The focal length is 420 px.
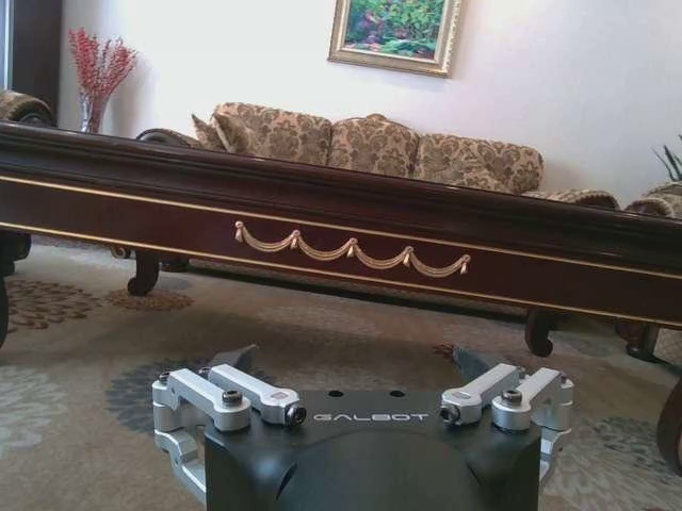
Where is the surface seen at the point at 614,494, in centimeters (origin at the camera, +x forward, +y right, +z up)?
(73.9, 49.9, -42.4)

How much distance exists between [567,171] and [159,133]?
244.2cm

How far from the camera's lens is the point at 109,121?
9.079 feet

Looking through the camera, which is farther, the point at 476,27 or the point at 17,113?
the point at 476,27

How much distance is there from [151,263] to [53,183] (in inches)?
30.08

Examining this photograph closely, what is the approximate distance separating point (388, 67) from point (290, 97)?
65.8cm

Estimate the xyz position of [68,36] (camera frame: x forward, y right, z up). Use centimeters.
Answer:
(270.2, -174.5, 145.2)

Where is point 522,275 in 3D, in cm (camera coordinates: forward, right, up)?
(77.7, 35.0, -3.2)

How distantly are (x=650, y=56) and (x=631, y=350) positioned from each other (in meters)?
2.034

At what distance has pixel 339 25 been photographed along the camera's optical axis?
8.624 ft

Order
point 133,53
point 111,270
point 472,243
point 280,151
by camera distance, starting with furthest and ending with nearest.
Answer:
point 133,53 > point 280,151 > point 111,270 > point 472,243

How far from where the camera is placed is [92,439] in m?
0.685

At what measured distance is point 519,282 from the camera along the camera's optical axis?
78.0cm

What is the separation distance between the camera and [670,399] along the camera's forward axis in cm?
84.7

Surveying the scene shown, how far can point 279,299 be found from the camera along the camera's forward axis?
5.746 feet

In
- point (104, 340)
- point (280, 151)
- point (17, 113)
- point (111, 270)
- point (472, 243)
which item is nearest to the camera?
point (472, 243)

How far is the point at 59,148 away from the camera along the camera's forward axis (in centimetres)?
76.1

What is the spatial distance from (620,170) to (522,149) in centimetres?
79.6

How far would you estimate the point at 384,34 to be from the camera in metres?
2.627

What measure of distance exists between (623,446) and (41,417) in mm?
1175

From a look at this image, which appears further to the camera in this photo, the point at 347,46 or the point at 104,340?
the point at 347,46

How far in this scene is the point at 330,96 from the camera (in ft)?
8.836

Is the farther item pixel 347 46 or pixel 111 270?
pixel 347 46
